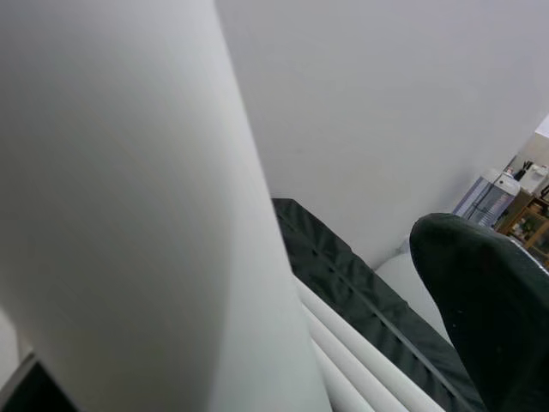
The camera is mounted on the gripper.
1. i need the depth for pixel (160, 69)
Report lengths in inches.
~3.3 in.
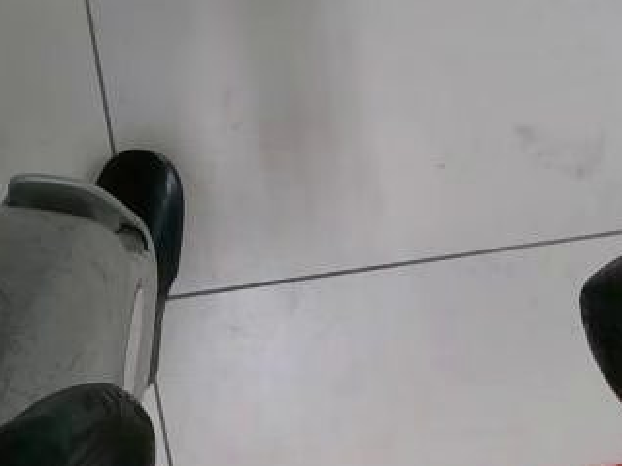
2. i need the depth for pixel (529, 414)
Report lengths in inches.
~26.7 in.
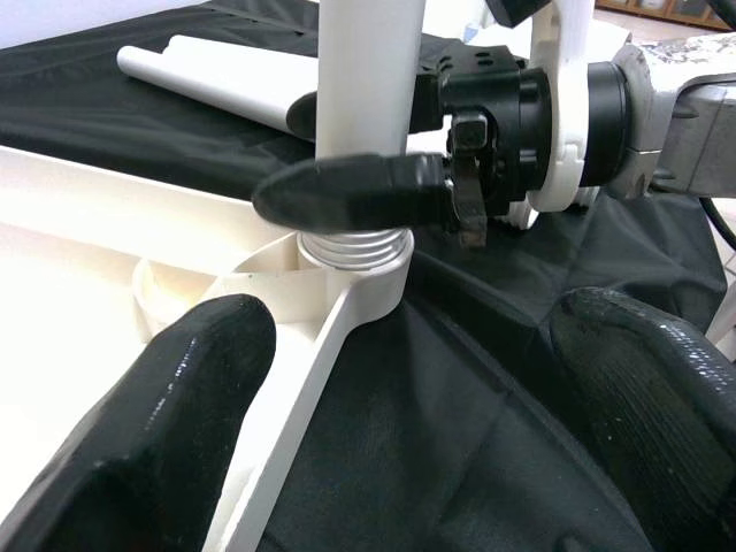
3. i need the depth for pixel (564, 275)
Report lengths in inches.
~11.4 in.
